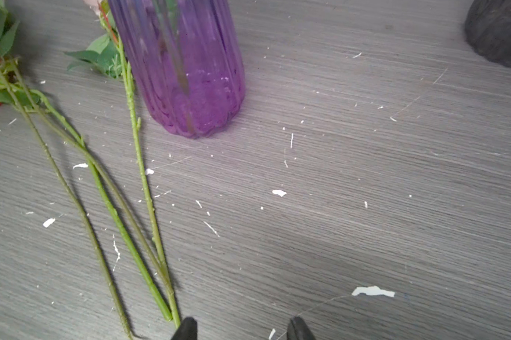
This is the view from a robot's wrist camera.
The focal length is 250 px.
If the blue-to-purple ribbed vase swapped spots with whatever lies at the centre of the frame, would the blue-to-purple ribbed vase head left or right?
Right.
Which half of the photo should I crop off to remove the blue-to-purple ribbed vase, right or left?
Left.
